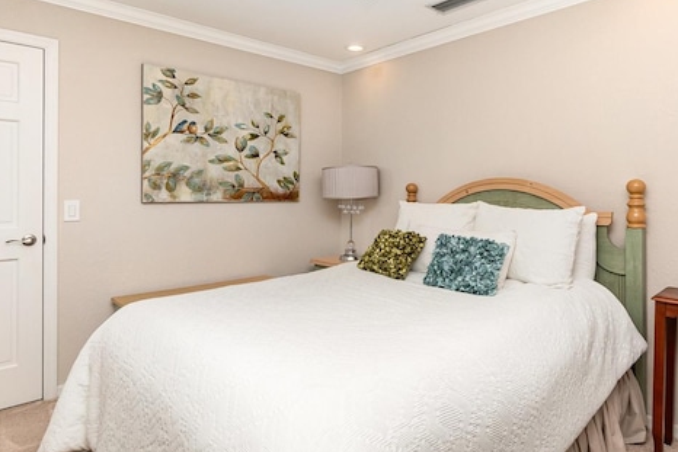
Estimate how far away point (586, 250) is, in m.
2.56
